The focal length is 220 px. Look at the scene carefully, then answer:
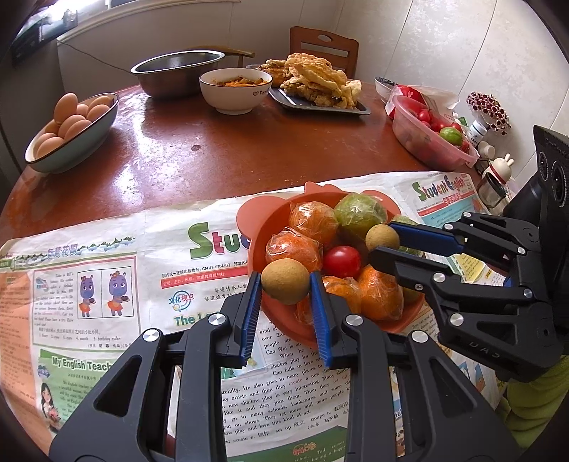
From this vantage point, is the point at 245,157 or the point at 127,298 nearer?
the point at 127,298

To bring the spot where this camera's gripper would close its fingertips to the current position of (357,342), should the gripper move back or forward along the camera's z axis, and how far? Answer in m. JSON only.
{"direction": "back", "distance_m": 0.062}

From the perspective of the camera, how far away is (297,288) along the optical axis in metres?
0.111

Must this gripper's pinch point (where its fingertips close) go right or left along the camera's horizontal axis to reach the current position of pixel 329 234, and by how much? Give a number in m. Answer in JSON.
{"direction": "right", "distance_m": 0.035}

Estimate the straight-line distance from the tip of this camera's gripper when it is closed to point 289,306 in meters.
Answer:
0.020

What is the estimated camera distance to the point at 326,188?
197mm

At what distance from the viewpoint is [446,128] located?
11.40 inches

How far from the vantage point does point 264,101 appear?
348 mm

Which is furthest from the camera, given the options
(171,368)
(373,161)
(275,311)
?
(373,161)

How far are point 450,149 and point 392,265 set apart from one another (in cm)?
28.5

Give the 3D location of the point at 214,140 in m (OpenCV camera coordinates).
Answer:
(-0.090, -0.112, 0.257)

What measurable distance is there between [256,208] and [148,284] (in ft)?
0.344

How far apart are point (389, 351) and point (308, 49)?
1.217m

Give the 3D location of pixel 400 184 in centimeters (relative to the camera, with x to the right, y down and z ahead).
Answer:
(15.8, -5.8, 26.4)

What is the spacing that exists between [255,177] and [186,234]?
98mm

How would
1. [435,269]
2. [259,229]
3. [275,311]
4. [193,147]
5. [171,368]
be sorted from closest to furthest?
[171,368], [435,269], [275,311], [259,229], [193,147]

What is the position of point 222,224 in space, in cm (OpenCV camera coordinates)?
(-5.2, -0.2, 17.8)

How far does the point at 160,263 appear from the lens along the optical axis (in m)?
0.151

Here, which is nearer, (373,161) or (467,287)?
(467,287)

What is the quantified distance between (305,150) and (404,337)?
0.251 m

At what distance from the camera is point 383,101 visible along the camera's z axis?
1.636 feet

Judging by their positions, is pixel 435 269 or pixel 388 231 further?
pixel 388 231

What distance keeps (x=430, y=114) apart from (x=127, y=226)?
569 mm

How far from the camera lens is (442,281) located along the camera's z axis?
9.1 centimetres

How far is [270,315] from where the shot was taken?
0.123m

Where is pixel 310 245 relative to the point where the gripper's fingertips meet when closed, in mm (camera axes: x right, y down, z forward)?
(17, -23, 14)

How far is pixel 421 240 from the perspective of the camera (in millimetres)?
133
